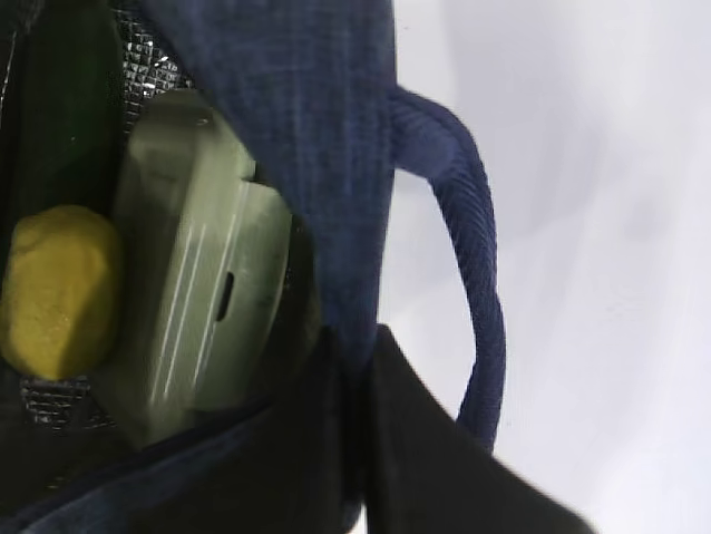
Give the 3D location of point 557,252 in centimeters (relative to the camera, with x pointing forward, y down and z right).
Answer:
(32.1, -0.9, 11.9)

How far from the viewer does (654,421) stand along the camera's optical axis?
340 mm

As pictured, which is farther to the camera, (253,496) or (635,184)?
(635,184)

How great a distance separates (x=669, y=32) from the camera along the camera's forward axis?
0.310 metres

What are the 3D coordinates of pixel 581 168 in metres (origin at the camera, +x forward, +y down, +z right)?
(0.316, -0.057, 0.131)

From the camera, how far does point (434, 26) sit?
0.982 ft

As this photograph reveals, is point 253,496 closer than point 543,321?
Yes

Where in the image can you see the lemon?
(58, 288)

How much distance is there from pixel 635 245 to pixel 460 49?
154mm

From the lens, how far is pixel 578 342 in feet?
1.081

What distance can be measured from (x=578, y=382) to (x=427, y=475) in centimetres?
29.6

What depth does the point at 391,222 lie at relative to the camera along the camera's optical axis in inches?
12.26

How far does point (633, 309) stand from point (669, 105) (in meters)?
0.121

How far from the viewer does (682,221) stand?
325mm

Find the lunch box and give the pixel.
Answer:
[194, 280]

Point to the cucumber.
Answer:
[66,100]

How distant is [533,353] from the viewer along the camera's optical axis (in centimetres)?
32.8

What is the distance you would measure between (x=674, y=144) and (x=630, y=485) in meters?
0.208

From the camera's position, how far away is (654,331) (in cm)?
33.2
